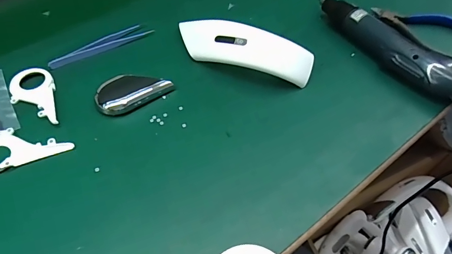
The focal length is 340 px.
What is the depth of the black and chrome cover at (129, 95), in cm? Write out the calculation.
Edges: (102, 113), (170, 80)
True size ~ 8.4 cm
Size in the image = sqrt((170 - 102)**2 + (113 - 80)**2) = 76 px
Depth = focal length * true size / size in the image = 340 * 8.4 / 76 = 37.6 cm
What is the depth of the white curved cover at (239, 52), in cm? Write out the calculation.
Edges: (179, 31), (313, 66)
True size ~ 15.7 cm
Size in the image = sqrt((313 - 179)**2 + (66 - 31)**2) = 138 px
Depth = focal length * true size / size in the image = 340 * 15.7 / 138 = 38.7 cm
